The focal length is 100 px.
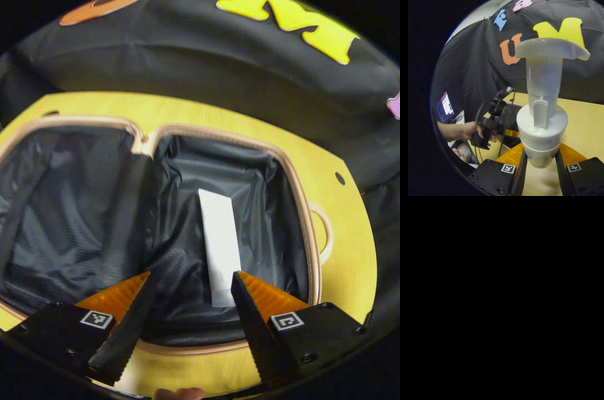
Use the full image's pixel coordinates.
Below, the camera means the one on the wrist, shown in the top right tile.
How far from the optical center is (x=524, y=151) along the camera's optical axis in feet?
0.34

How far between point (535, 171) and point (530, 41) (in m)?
0.48

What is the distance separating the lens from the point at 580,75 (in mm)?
494

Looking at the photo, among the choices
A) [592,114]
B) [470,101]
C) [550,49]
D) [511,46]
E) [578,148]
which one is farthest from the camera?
[470,101]

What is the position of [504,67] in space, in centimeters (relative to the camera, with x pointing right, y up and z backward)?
(-2.8, 31.7, -83.7)

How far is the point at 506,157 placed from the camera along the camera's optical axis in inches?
3.61

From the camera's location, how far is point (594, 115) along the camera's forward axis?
0.39 m

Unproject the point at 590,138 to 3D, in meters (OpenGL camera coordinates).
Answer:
(0.399, -0.230, -0.288)

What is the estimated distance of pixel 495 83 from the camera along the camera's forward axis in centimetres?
98.3

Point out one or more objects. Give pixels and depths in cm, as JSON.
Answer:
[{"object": "white pump bottle", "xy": [541, 122], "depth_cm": 6.0}, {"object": "wooden table", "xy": [592, 133], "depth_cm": 30.2}]

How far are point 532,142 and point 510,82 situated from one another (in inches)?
34.08

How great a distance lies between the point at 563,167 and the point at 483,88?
41.22 inches

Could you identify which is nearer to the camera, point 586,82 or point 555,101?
point 555,101

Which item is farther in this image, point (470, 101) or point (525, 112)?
point (470, 101)

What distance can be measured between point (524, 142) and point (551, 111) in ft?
0.14

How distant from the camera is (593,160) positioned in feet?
0.13

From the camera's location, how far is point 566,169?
49mm

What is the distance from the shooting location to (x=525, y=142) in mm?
75
